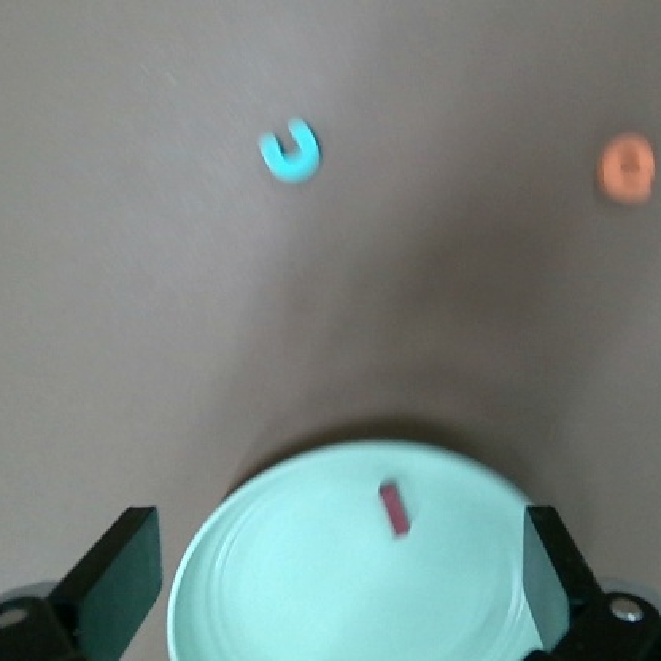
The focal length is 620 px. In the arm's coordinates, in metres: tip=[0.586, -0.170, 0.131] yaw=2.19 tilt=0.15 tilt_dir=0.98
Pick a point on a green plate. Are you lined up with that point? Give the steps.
Green plate: pixel (345, 580)
Going straight down, the gripper lands at: (346, 351)
Offset right in the image ≈ -0.005 m
Offset up in the image ≈ -0.121 m
Image right, in the arm's axes = (cos(yaw), sin(yaw)) = (cos(2.19), sin(2.19)) = (-0.580, 0.814)
Image up, in the arm's axes = (-sin(yaw), cos(yaw)) = (-0.814, -0.580)
Move = offset right × image right + offset up × image up = -0.005 × (-0.580, 0.814) + (-0.121) × (-0.814, -0.580) = (0.101, 0.066) m
Goal = tip + move = (0.586, -0.170) + (0.101, 0.066) = (0.687, -0.104) m
Length of the move = √(0.101² + 0.066²) = 0.121 m
Lined up (within 0.02 m)? 0.121 ≥ 0.02, so no
